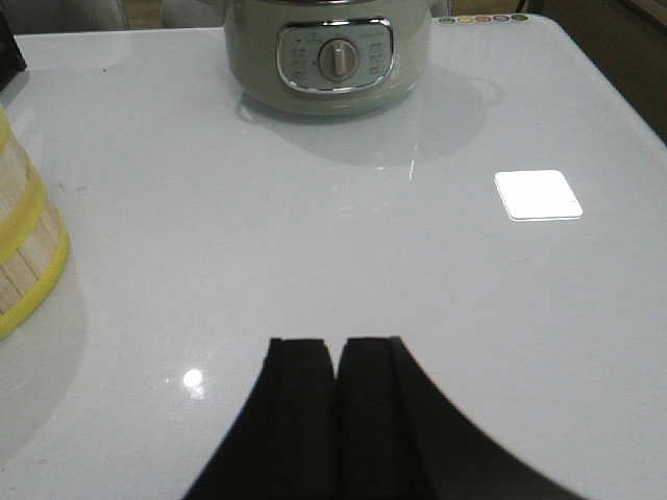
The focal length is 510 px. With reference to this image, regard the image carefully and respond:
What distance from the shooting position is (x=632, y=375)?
14.07 inches

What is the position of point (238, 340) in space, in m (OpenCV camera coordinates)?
(-0.069, 0.076, 0.383)

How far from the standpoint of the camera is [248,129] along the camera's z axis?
0.591 metres

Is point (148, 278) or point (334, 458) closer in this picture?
point (334, 458)

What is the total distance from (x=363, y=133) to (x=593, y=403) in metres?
0.356

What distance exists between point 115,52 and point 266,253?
0.478m

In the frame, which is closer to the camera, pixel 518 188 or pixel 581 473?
pixel 581 473

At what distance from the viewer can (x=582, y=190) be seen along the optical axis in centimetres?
50.1

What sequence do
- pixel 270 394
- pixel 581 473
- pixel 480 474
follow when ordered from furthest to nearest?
pixel 581 473 > pixel 270 394 > pixel 480 474

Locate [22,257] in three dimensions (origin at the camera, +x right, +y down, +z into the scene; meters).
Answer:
(-0.231, 0.015, 0.389)

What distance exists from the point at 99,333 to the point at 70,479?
109mm

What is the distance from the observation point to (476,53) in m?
0.718

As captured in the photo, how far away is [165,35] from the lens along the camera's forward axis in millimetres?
778

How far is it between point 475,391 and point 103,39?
728 mm

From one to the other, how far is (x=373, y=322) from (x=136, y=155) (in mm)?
333

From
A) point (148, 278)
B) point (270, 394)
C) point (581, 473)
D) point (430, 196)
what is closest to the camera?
point (270, 394)

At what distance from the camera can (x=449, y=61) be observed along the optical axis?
0.704 meters

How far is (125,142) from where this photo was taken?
577mm

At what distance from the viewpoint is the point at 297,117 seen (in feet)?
1.998

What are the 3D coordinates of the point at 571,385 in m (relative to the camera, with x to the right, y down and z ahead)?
(0.164, 0.101, 0.352)

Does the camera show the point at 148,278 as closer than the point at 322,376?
No

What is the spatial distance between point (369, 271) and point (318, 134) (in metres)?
0.216

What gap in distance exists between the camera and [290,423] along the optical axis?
8.6cm
